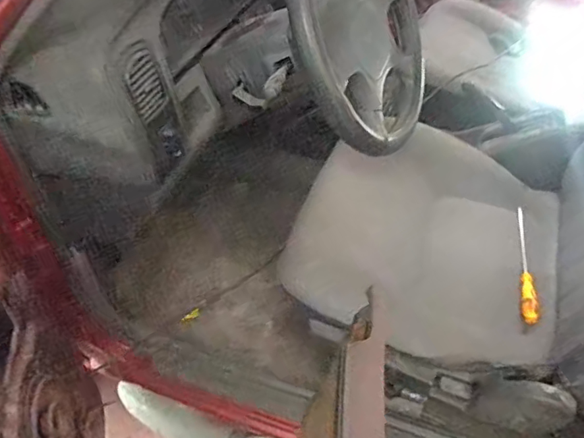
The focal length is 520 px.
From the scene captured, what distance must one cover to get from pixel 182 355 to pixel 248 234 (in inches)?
13.00

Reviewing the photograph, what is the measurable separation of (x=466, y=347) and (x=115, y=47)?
2.414 ft

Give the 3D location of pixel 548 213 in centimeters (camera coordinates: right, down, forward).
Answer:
(53.0, -1.1, 105.7)

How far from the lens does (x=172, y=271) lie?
1226 millimetres

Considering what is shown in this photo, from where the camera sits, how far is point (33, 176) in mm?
801

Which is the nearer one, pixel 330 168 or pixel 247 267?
pixel 330 168

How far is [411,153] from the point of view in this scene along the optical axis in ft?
3.55

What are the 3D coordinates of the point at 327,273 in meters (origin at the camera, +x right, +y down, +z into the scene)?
(0.064, 0.098, 0.934)

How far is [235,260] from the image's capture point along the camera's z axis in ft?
4.20

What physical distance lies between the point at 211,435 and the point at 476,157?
2.839 ft

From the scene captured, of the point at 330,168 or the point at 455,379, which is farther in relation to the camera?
the point at 330,168

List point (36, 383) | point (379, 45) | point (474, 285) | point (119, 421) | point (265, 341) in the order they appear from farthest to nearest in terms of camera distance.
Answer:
1. point (119, 421)
2. point (265, 341)
3. point (474, 285)
4. point (379, 45)
5. point (36, 383)

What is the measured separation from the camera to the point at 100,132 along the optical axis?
0.69m

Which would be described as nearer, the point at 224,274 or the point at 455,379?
the point at 455,379

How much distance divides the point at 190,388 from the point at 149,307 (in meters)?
0.23

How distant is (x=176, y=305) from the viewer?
1220 mm

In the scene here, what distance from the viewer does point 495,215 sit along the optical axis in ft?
3.57

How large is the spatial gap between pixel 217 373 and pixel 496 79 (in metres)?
1.09

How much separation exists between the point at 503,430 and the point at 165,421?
733mm

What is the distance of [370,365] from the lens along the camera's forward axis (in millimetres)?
556

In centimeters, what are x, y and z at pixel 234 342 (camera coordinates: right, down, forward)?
(-12.4, 26.9, 112.0)

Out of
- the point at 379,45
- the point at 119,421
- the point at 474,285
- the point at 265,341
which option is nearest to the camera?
the point at 379,45

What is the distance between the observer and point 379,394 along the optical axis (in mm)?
552
